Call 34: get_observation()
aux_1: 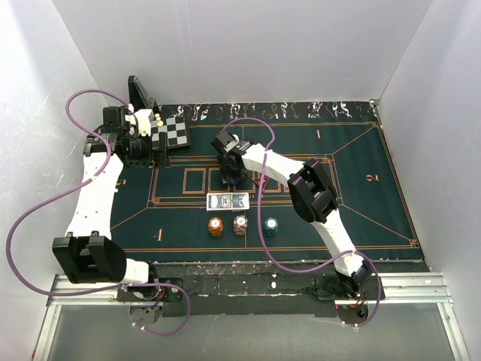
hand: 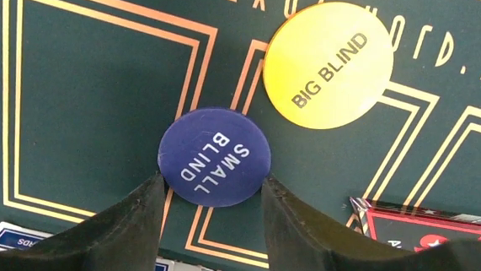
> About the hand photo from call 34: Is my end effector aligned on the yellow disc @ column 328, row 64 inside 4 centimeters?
No.
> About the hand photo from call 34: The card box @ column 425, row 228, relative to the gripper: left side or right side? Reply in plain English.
From what I can see, right.
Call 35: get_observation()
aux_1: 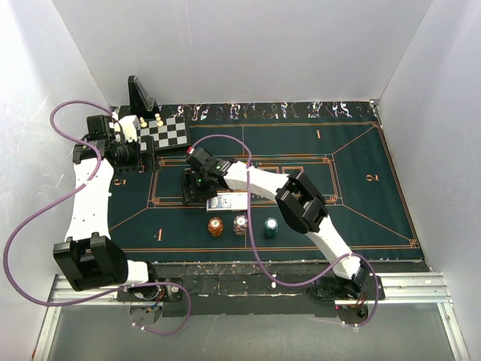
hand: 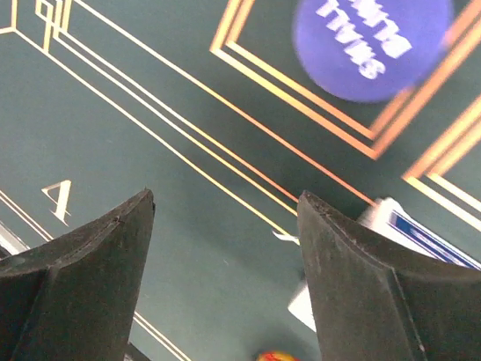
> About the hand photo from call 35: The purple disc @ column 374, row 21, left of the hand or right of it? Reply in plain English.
Right, that's it.
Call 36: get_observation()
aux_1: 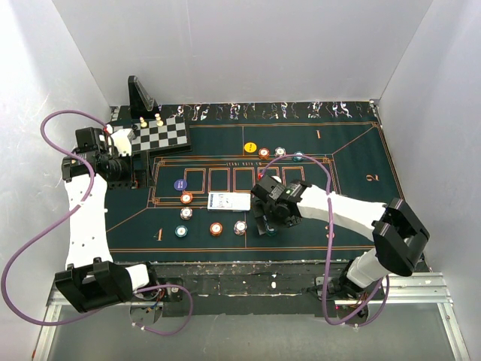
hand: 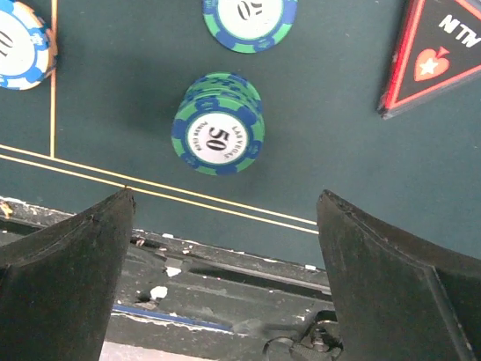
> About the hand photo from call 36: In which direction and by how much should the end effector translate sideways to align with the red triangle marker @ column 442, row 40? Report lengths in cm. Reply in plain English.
About 9.4 centimeters to the right, I think.
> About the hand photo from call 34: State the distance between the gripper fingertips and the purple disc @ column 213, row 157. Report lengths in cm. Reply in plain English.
Approximately 1.9 centimeters.
